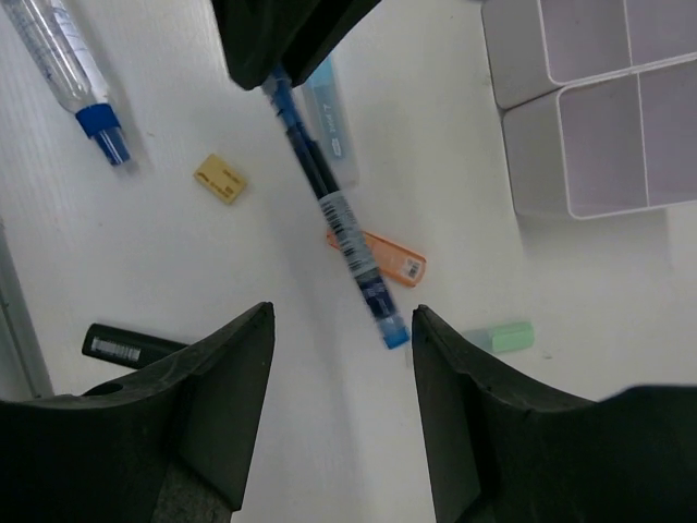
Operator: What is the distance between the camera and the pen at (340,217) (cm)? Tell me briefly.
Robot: Estimated at 14.7 centimetres.
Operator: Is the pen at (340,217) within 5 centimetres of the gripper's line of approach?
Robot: yes
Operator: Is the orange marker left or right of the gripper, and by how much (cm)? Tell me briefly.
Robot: Roughly 3.9 centimetres right.
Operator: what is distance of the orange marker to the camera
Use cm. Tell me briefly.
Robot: It's about 34.3 centimetres away.
